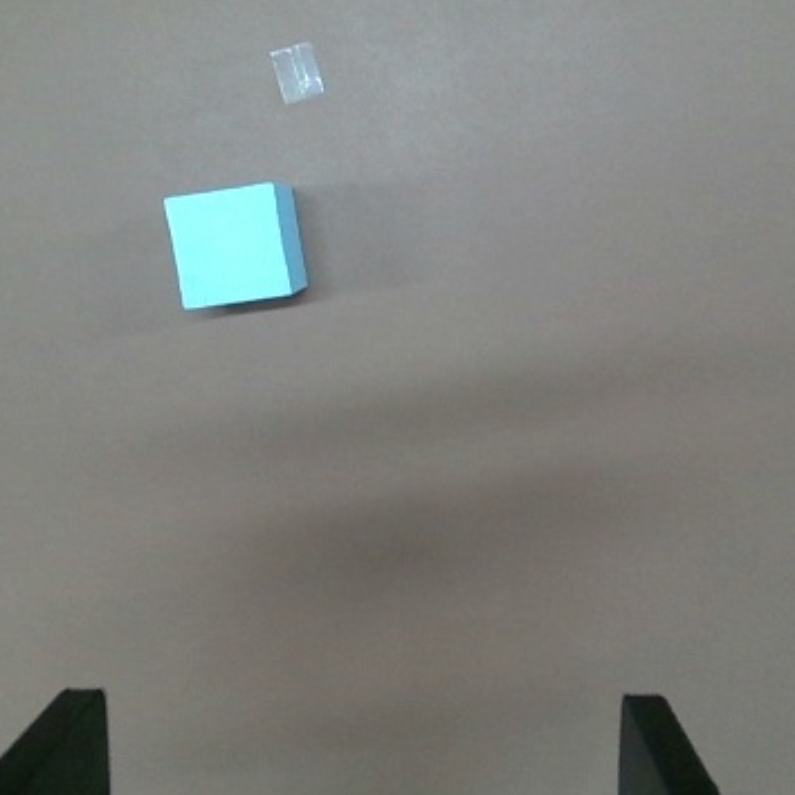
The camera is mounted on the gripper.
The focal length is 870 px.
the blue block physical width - 6.5 cm
